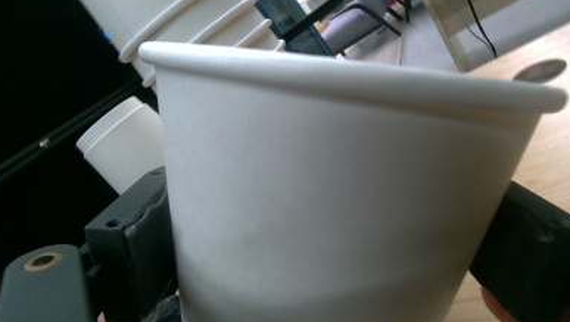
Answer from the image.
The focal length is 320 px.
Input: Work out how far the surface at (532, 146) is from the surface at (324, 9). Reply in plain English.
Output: It comes to 101 centimetres.
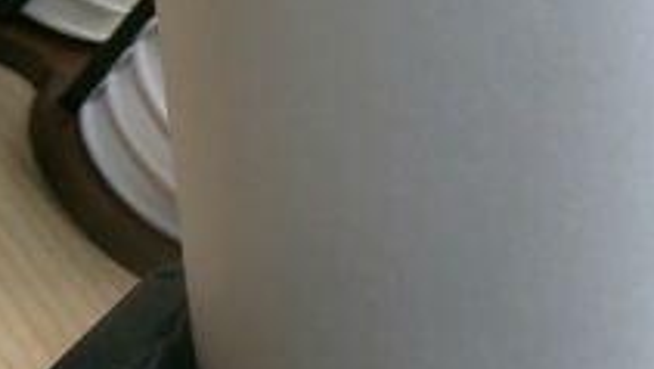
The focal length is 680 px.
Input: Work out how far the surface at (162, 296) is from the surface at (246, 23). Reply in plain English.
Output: It comes to 4 centimetres.
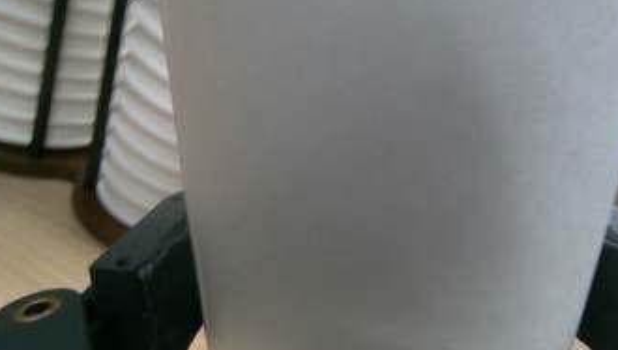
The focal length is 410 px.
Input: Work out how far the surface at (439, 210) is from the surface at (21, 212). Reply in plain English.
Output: It comes to 24 centimetres.
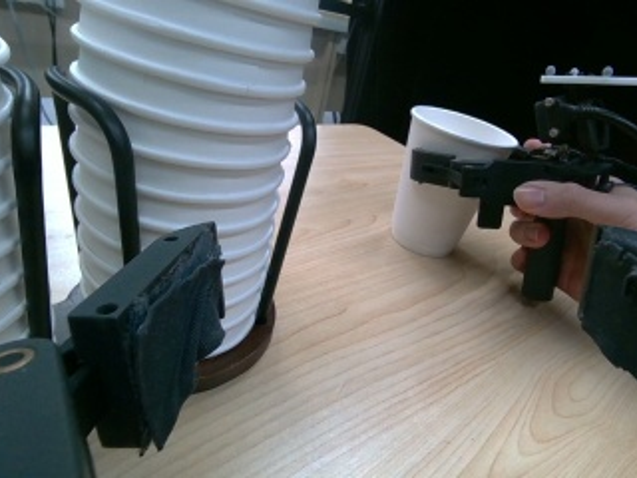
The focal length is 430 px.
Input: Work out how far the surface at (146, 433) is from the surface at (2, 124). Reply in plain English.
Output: It comes to 10 centimetres.
